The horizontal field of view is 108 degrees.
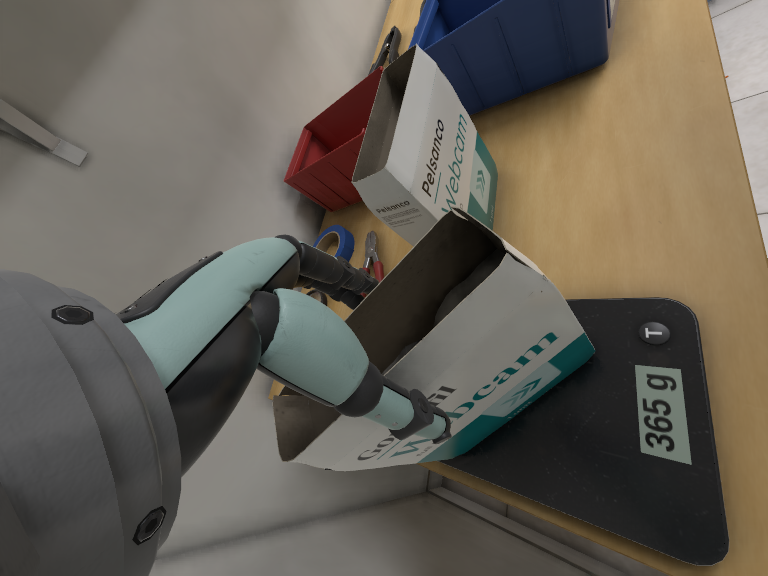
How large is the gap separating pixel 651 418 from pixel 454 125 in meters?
0.300

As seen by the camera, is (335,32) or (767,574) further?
(335,32)

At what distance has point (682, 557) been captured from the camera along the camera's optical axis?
17.0 centimetres

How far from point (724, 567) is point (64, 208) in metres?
0.716

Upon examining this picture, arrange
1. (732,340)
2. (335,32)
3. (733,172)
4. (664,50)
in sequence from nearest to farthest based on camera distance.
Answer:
(732,340), (733,172), (664,50), (335,32)

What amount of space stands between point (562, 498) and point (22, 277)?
302 millimetres

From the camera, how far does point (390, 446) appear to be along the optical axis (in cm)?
17.2

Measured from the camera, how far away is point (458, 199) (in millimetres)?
289

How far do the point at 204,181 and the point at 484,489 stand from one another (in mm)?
606

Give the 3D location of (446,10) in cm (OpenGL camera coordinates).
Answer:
(10.2, 45.3, -45.9)

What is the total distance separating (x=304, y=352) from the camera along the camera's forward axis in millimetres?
75

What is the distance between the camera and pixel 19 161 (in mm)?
347

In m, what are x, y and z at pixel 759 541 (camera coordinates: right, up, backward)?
(0.221, -0.149, -0.165)

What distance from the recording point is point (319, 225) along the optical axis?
26.62 inches

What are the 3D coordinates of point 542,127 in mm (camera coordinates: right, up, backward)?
(207, 209, -367)

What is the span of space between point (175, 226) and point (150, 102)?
0.645ft

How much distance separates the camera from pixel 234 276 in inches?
2.91

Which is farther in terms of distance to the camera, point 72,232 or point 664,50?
point 72,232

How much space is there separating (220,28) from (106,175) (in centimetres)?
36.5

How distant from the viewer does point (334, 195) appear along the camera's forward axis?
0.585 metres

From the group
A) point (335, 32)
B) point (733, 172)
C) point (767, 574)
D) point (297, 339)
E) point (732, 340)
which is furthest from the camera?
point (335, 32)

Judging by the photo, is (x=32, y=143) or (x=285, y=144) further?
(x=285, y=144)

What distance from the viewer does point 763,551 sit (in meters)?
0.163
